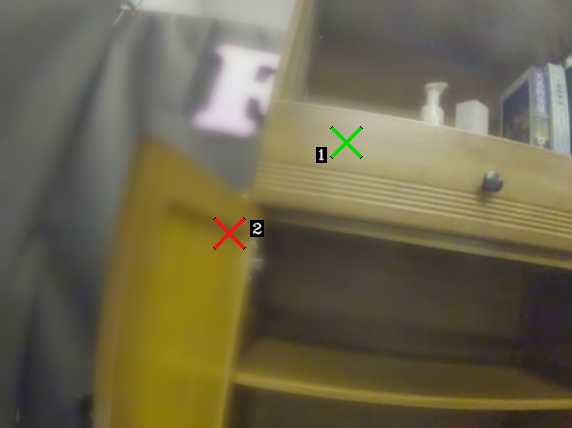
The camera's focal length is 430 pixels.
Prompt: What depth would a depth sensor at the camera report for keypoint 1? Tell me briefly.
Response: Around 53.2 centimeters.

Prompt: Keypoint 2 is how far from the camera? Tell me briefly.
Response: Its depth is about 42.8 centimeters.

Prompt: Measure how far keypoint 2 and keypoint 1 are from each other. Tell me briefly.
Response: About 21.5 centimeters.

